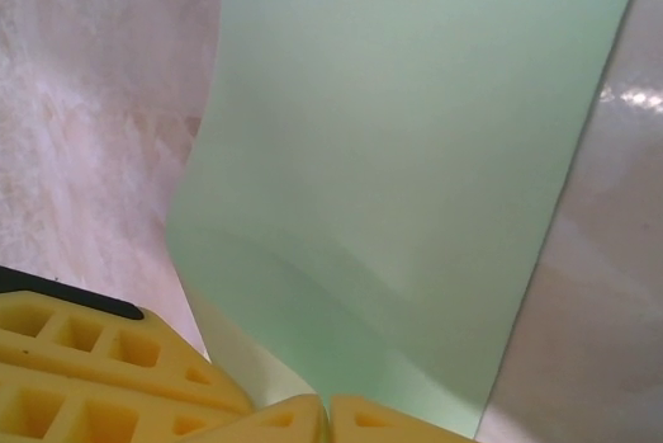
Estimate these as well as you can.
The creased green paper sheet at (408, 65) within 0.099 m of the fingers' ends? Yes.
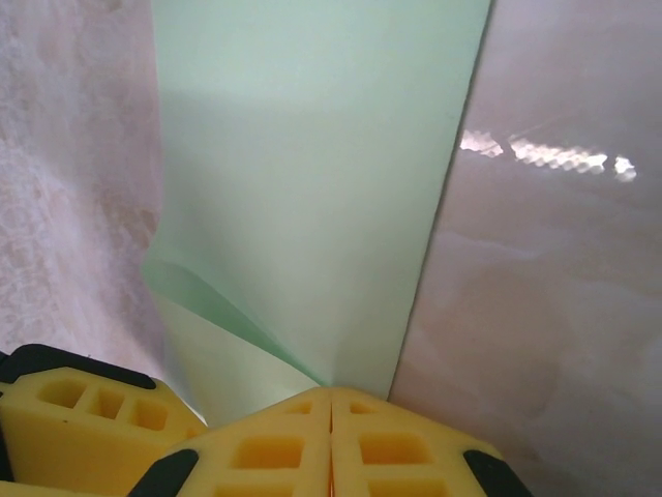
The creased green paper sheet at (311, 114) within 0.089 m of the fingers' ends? Yes.
